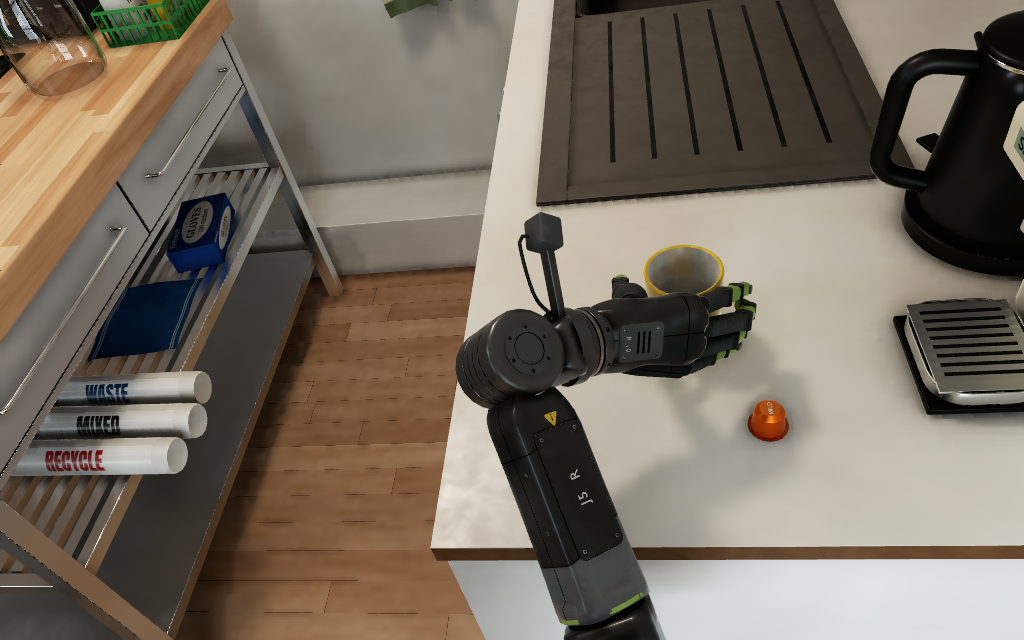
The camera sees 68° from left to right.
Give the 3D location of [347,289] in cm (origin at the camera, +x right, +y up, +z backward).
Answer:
(-51.0, 9.5, -235.8)

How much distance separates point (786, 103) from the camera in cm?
106.7

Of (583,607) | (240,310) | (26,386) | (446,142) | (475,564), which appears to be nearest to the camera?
(583,607)

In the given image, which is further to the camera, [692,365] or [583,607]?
[692,365]

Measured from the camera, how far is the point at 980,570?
26.08 inches

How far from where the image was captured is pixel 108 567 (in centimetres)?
158.9

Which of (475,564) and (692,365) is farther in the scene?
(475,564)

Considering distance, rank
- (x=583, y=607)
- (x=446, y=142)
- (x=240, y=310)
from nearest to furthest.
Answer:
(x=583, y=607)
(x=240, y=310)
(x=446, y=142)

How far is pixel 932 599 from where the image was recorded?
2.327ft

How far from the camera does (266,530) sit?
5.909 ft

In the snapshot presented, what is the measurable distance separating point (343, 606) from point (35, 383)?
0.796 meters

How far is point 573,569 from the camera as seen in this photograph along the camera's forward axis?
1.815ft

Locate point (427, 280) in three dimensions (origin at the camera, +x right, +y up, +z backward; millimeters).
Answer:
(-258, 121, -2326)

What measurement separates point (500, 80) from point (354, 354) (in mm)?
870

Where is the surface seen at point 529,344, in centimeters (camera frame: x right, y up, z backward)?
(1.3, -1.9, -58.1)

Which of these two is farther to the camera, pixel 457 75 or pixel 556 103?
pixel 457 75

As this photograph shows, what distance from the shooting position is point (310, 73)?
2.144 m

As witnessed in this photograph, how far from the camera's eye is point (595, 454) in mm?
725

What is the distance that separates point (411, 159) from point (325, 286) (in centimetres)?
46.8

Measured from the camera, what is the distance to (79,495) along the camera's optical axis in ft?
4.423

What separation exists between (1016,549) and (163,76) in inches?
60.71

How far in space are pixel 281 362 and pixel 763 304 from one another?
65.23 inches

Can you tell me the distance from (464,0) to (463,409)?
4.877ft
